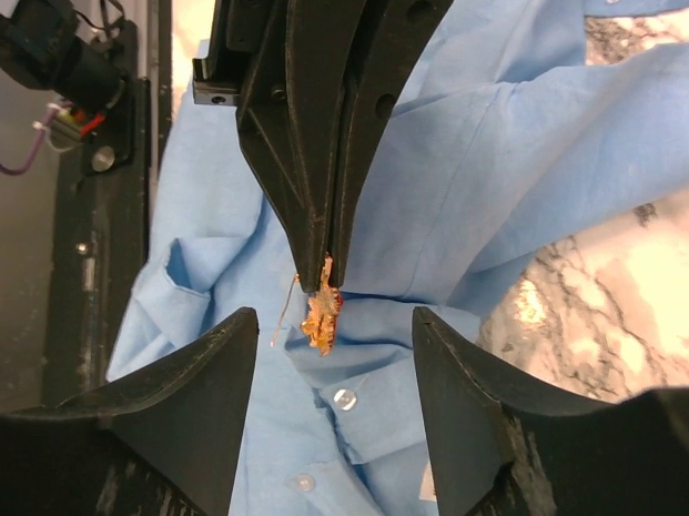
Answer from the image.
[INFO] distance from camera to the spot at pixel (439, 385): 10 cm.
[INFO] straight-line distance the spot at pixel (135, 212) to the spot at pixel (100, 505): 43 cm.
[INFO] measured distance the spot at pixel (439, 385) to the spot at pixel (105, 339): 40 cm.
